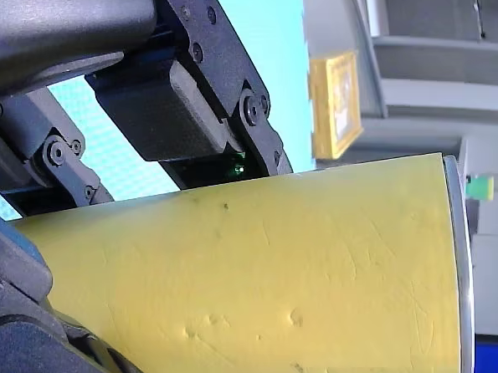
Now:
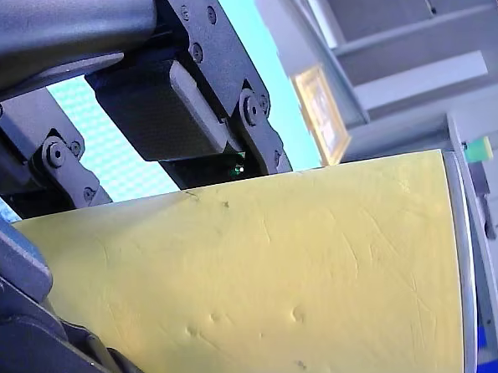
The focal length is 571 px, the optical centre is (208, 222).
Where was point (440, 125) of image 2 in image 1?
[453, 146]
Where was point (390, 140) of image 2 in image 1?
[400, 142]
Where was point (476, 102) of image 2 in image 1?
[495, 136]
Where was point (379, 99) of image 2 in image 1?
[403, 98]
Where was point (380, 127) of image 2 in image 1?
[394, 126]
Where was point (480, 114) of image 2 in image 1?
[494, 149]
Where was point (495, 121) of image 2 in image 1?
out of view
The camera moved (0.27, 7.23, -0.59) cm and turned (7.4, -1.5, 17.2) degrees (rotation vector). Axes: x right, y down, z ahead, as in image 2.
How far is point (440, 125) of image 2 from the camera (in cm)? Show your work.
Same point in image 1: (453, 146)
Lens distortion: too large to triangulate
Estimated depth ≈ 249.8 cm
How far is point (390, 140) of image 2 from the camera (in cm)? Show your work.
Same point in image 1: (400, 142)
Lens distortion: too large to triangulate
Estimated depth ≈ 261.4 cm
